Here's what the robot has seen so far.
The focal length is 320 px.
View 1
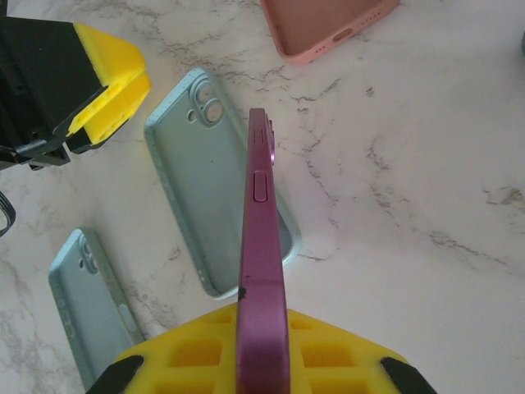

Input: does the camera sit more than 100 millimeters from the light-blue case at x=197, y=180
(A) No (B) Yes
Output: B
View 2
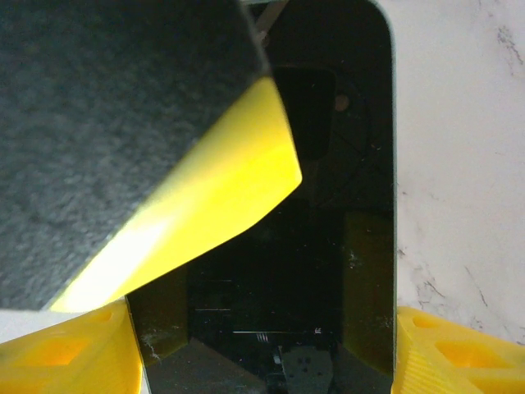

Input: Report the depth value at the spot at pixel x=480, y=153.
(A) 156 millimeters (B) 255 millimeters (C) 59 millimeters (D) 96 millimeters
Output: A
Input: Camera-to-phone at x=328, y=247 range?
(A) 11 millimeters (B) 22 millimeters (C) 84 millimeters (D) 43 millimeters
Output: C
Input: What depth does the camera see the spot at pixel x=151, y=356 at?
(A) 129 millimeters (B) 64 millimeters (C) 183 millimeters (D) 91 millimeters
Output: D
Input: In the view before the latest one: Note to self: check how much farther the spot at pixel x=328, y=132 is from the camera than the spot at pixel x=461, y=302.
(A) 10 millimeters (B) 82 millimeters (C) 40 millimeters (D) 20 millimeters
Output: C
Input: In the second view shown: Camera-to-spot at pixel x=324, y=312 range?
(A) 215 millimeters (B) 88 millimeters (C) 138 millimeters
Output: B
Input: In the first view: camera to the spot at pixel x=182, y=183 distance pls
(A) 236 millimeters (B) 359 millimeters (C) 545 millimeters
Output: A
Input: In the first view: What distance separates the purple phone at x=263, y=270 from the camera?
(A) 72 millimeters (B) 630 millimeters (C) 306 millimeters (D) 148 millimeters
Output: A
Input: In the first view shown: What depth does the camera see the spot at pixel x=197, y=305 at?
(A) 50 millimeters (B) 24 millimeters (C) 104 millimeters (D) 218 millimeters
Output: D
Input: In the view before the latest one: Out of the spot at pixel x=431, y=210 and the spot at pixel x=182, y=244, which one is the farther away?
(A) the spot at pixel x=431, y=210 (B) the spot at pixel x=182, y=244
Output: B
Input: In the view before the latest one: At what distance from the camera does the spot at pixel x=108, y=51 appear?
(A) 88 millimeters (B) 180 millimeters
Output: B
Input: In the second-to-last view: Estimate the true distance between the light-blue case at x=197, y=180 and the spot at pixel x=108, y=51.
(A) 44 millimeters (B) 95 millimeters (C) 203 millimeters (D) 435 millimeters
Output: B
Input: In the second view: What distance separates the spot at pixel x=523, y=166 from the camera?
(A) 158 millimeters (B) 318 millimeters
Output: A
